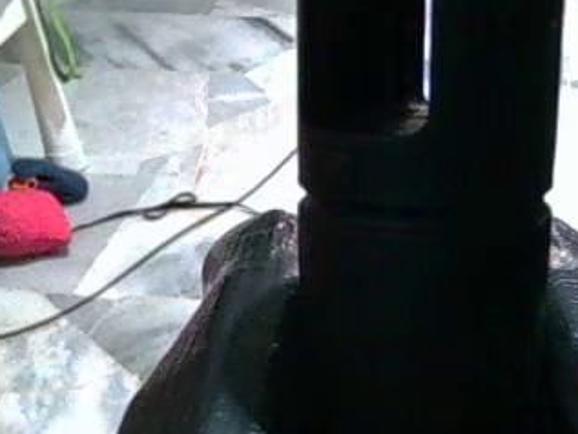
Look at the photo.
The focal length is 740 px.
Input: Camera-to-spot at [50, 97] range? A rough figure will do. Don't use digits.
Output: One thousand three hundred seventy-four millimetres
Input: Would you say the spot at [347, 225] or the spot at [124, 258] is farther from the camera?
Output: The spot at [124, 258]
Input: Quick check: how far is the spot at [41, 223] from the spot at [0, 345]? A rough figure will do. Don't use digits.
Output: Two hundred nineteen millimetres
Input: distance camera the spot at [0, 345]
A rough figure will do. Don't use digits.
Output: One thousand one hundred fifty-one millimetres
Input: how far is the spot at [392, 392] from the spot at [347, 225] in real life
A rough figure will do. Don't use digits.
Output: Fifteen millimetres
Input: Camera distance of the spot at [564, 400]? A rough figure will do. Don't use digits.
Output: Sixty millimetres
Input: Estimate how far from the lens the spot at [41, 223] is. A rough figure will do. Don't use digits.
Output: One thousand two hundred sixty-nine millimetres
